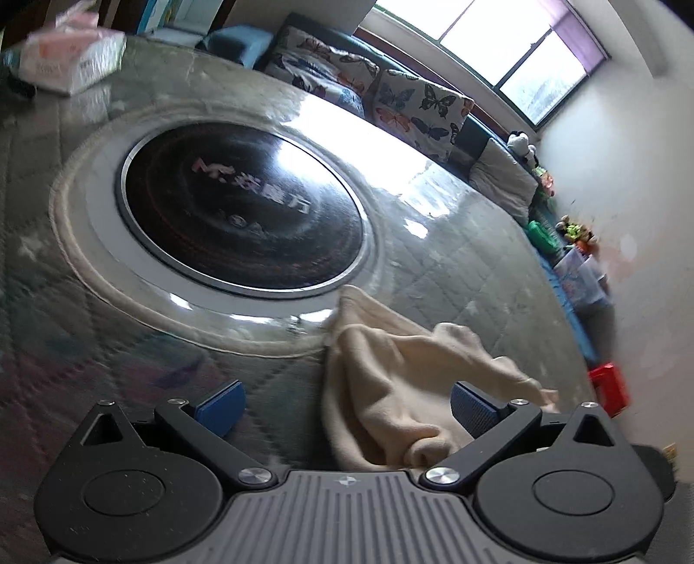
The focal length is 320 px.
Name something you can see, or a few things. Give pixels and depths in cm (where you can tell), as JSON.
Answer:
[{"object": "glass-topped round table", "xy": [456, 269]}, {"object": "black induction hob", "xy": [243, 208], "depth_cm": 24.4}, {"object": "cream garment", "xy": [391, 382], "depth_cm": 18.1}, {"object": "tissue pack", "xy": [74, 57]}]

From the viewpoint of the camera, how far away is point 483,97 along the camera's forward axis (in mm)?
2308

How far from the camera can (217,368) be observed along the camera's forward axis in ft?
0.524

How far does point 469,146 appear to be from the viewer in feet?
6.554

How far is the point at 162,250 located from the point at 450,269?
0.295 m

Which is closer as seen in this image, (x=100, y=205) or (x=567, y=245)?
(x=100, y=205)

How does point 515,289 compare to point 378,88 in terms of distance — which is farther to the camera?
point 378,88

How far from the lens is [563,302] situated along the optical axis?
169.9 cm

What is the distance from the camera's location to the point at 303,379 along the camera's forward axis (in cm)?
18.6

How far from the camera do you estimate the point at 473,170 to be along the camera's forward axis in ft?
6.781

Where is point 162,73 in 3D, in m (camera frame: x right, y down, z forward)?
(-0.255, -0.314, 0.296)

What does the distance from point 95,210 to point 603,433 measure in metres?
0.287

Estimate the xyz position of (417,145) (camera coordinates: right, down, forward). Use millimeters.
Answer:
(423, -1000, 1809)

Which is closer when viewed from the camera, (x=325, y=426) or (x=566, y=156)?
(x=325, y=426)

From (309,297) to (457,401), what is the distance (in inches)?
5.21

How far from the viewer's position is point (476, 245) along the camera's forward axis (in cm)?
45.8

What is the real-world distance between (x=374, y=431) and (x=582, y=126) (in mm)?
3418

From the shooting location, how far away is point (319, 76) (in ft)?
4.606
